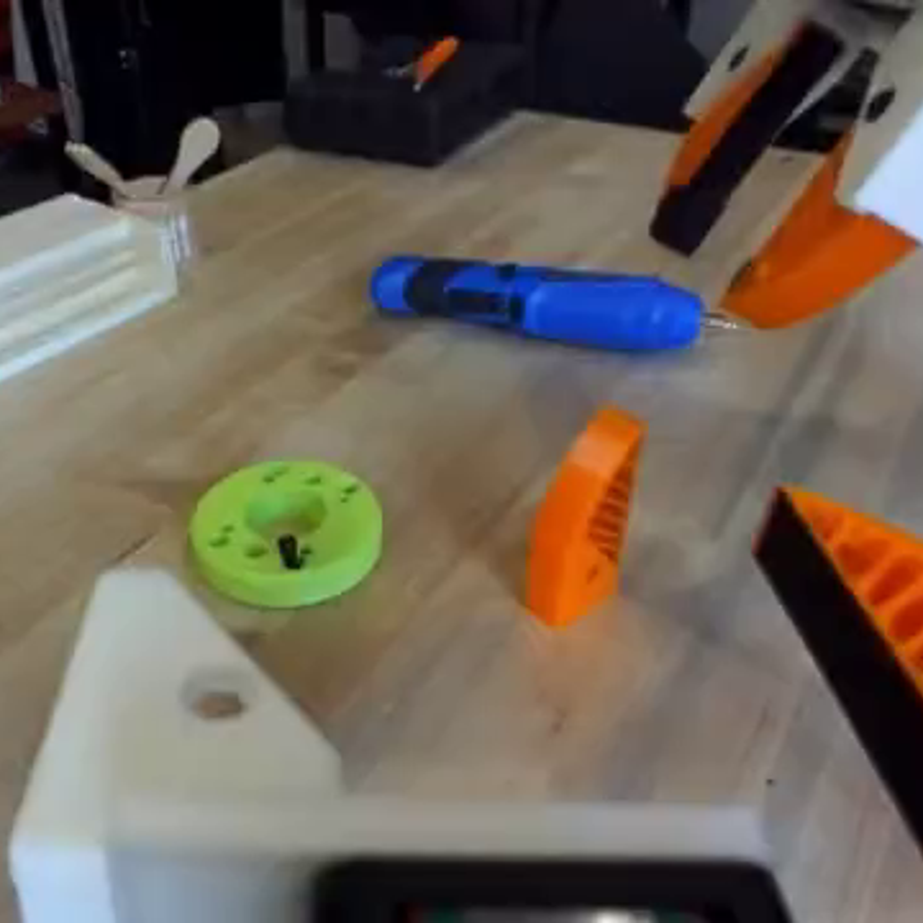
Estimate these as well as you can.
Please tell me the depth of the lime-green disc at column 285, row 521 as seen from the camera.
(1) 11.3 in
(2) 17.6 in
(2) 17.6 in
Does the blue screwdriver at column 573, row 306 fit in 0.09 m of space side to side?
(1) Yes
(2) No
(1) Yes
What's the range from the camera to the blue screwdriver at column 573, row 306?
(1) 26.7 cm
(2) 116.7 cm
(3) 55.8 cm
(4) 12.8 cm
(3) 55.8 cm
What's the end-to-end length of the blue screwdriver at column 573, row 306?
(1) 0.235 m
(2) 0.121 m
(1) 0.235 m
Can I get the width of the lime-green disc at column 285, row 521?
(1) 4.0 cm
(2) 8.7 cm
(2) 8.7 cm
